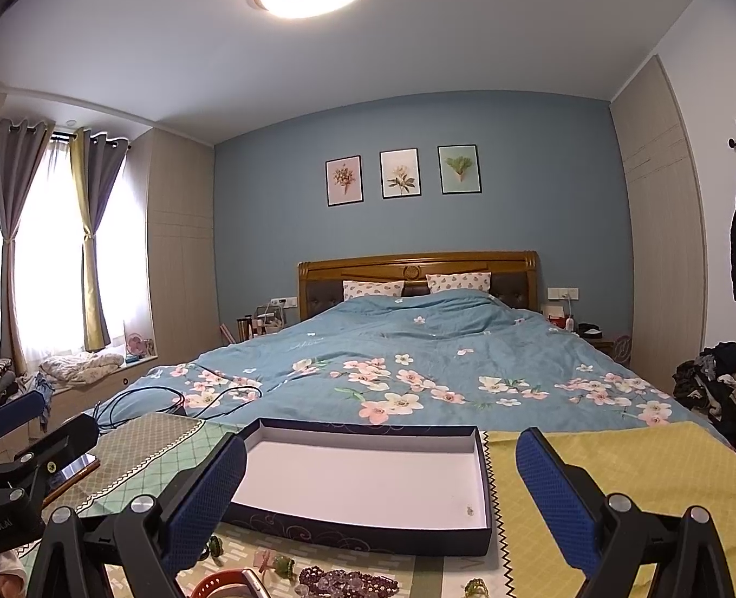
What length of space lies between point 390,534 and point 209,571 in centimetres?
15.7

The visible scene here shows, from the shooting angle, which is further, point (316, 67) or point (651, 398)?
point (316, 67)

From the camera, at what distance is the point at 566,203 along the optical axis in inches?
84.20

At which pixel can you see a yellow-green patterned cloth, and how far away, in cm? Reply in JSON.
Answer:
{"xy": [648, 488], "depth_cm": 20.6}

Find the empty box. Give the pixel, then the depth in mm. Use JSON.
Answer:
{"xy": [366, 482], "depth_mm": 318}

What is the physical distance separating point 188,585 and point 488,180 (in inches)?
103.68

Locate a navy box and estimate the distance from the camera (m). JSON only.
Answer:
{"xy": [361, 531], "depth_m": 0.213}

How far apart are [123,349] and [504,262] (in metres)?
3.022

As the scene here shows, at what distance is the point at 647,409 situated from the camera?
52.8cm

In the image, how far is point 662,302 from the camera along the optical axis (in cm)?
159.0

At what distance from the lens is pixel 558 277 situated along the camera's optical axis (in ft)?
7.226

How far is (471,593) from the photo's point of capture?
0.154 meters

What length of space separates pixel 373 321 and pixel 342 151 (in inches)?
62.31

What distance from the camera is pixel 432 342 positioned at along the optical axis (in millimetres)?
1365

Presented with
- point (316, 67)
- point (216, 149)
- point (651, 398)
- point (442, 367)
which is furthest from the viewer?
point (216, 149)

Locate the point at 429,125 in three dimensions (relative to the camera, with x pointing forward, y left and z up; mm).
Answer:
(2378, -473, 1404)

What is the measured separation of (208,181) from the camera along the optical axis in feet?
9.396

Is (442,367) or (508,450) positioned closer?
(508,450)

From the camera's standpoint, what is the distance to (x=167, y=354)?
7.625ft

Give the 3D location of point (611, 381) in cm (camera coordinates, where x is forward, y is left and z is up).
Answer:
(73.4, -68.7, -20.8)
